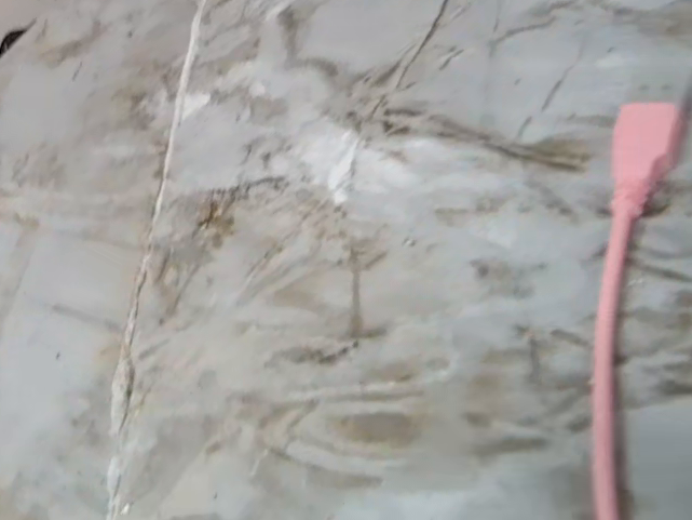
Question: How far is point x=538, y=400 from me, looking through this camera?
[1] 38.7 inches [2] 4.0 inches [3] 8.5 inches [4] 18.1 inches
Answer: [3]

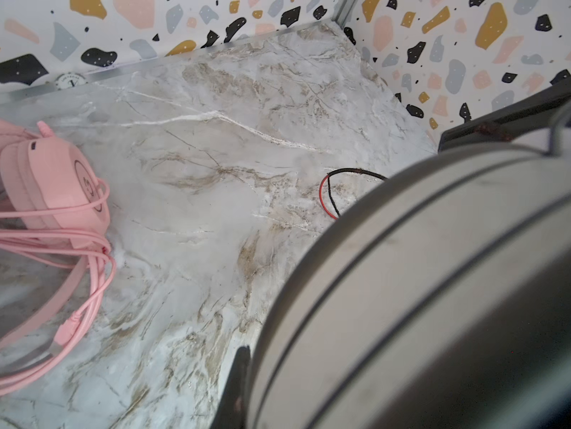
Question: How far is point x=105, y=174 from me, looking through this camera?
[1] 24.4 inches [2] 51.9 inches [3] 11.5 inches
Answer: [3]

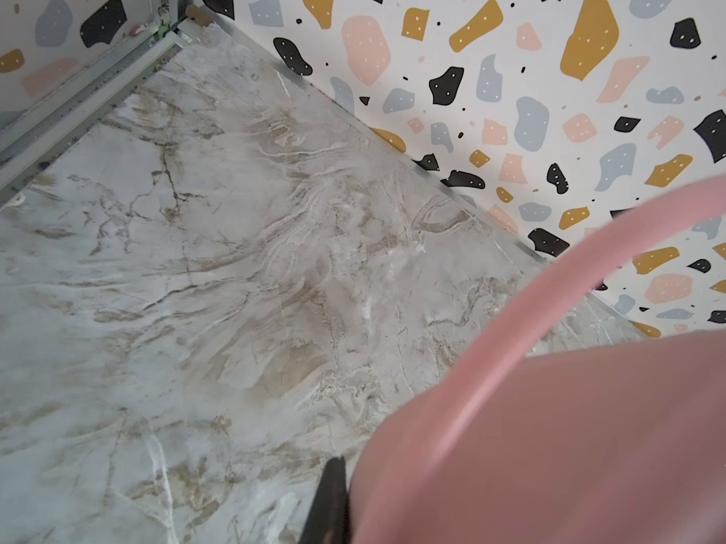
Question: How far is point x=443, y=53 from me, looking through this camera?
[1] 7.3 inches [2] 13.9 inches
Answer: [2]

